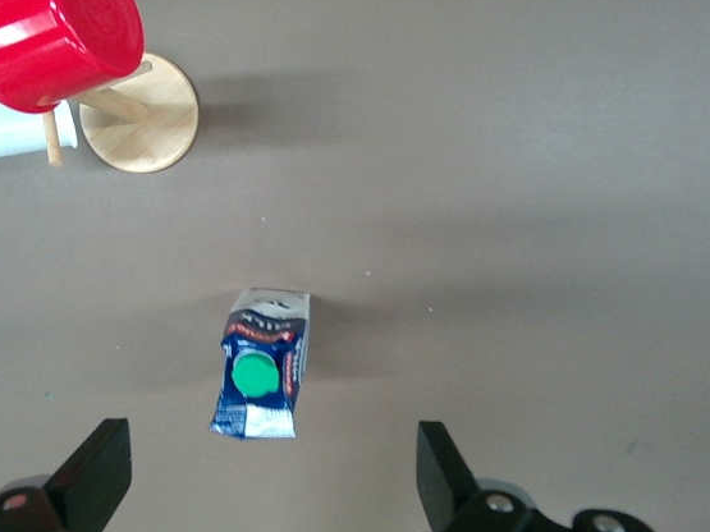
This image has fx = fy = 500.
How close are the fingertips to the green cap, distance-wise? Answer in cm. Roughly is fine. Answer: 21 centimetres
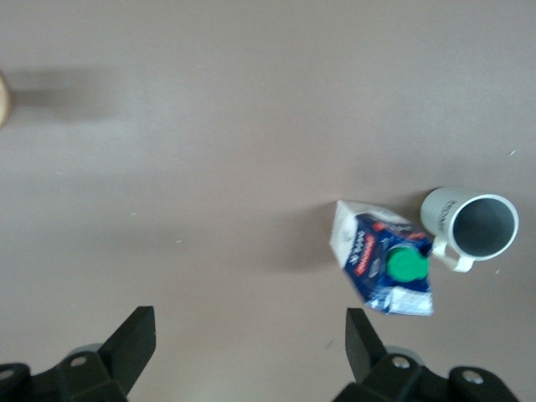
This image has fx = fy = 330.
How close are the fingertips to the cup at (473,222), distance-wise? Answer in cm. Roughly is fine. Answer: 43 centimetres
